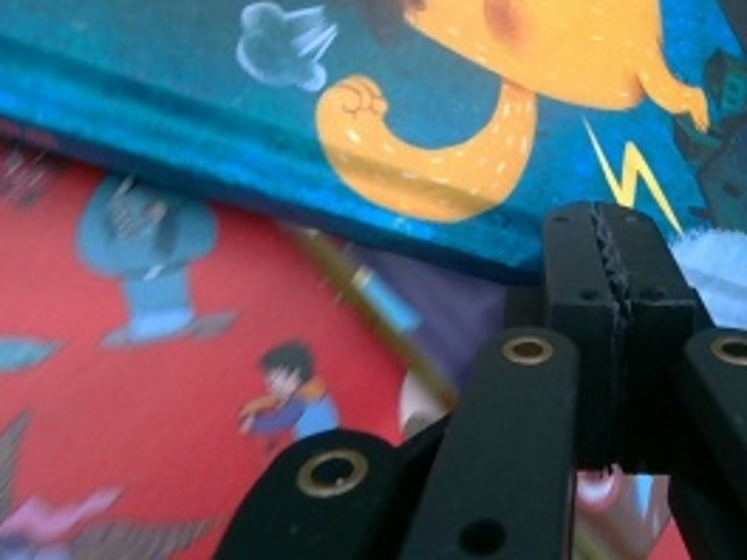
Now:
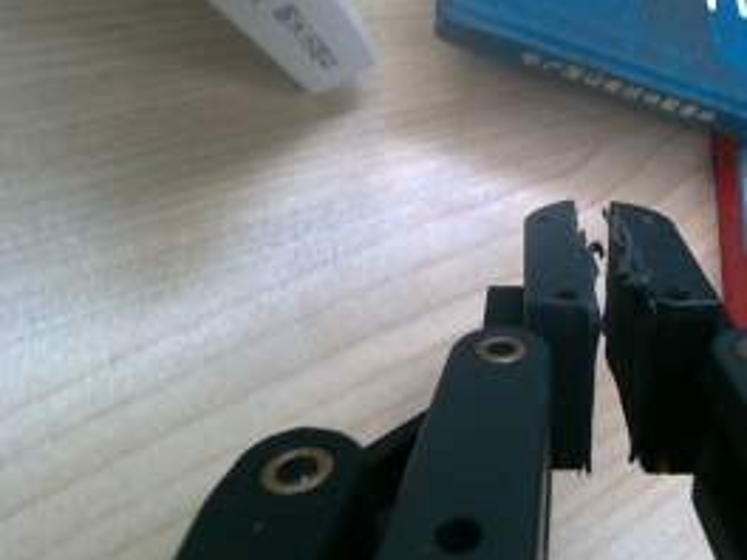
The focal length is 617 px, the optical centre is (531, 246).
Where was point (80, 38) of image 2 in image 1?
out of view
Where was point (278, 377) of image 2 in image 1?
out of view
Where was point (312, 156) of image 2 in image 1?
out of view
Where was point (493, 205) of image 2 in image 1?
out of view
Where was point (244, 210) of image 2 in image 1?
out of view
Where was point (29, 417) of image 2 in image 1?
out of view
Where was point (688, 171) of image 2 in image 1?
out of view
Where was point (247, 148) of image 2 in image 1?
out of view
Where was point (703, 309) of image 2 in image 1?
on the gripper
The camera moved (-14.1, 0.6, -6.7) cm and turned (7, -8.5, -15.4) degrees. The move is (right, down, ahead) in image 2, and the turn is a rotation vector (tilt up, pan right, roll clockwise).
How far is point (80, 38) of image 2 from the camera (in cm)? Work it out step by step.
Match in image 1: out of view, so can't triangulate
Depth ≈ 12.0 cm
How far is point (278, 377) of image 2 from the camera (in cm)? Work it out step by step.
Match in image 1: out of view, so can't triangulate
Depth ≈ 11.5 cm
